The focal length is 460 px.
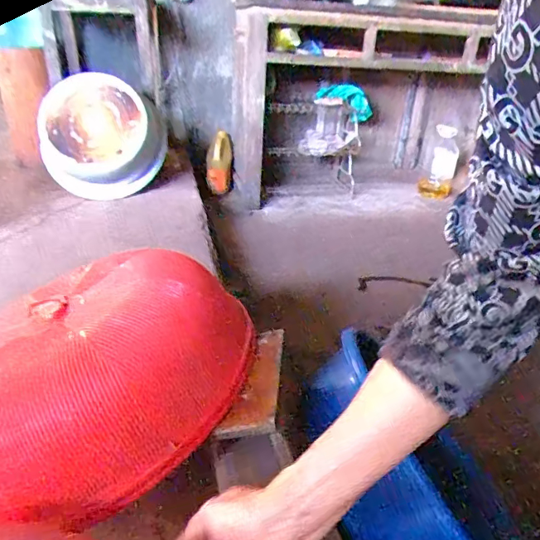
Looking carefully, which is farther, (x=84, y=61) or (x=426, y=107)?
(x=426, y=107)

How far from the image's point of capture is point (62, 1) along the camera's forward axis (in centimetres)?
138.2

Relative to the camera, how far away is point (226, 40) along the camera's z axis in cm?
163.4

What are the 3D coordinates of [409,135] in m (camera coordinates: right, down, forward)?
(0.627, -0.605, 2.081)

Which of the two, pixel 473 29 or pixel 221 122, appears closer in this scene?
pixel 473 29

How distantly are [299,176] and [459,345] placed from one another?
1.571 meters

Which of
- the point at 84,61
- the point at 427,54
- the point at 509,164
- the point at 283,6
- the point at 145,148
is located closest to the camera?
the point at 509,164

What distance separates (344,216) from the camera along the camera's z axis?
6.580 ft

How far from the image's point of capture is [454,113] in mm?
2114

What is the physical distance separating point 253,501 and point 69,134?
129.8cm

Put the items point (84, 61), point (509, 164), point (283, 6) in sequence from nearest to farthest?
point (509, 164) → point (283, 6) → point (84, 61)

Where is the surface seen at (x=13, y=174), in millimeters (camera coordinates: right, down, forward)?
(-927, -346, 1676)

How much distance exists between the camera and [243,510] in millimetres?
381

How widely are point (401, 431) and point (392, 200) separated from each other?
6.282 feet

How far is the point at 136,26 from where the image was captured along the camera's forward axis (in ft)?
3.683

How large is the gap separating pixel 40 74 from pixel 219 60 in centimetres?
65.1

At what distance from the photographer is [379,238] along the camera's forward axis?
2.004 meters

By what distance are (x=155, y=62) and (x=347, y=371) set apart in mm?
1119

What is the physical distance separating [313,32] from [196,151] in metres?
0.566

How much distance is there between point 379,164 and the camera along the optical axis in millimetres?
2067

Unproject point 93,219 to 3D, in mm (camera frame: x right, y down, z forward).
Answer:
(-604, -171, 1582)

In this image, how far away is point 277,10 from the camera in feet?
4.309

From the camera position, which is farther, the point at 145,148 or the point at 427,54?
the point at 427,54
